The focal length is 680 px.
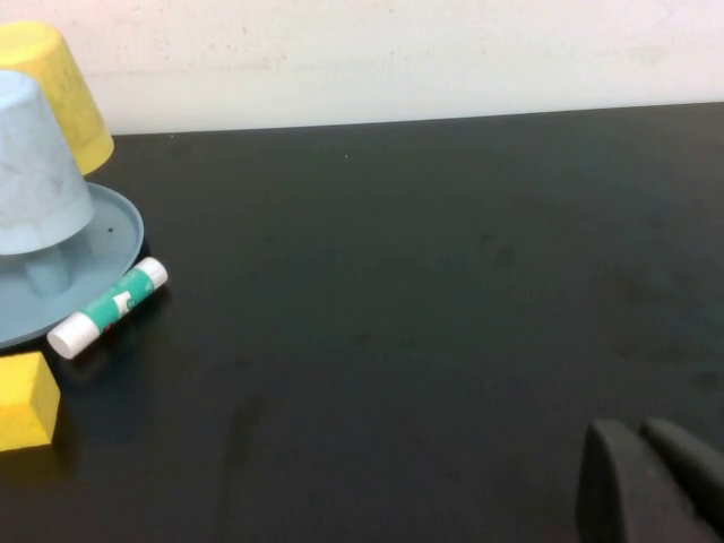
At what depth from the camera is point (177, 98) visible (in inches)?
21.22

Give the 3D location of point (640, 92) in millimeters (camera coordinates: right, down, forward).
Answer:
(235, -153, 563)

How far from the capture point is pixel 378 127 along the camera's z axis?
54.7cm

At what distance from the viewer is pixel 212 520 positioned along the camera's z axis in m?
0.298

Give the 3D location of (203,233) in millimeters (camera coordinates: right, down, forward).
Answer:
(-98, -30, 447)

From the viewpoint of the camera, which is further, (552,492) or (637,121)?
(637,121)

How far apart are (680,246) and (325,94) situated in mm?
283

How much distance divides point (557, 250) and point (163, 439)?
10.15 inches

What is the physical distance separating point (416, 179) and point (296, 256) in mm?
117

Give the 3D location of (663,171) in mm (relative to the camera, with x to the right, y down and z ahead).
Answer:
(221, -77, 492)

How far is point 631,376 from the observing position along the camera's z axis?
13.89 inches

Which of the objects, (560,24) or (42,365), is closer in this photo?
(42,365)

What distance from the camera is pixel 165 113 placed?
548mm

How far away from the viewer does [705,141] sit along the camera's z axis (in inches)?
20.52

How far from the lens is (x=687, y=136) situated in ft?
1.731

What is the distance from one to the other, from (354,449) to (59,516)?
0.133 meters

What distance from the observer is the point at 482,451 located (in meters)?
0.321

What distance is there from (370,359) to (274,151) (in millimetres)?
222

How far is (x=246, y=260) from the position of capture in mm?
427

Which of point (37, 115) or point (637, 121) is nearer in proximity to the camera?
point (37, 115)

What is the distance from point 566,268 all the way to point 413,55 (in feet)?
0.709
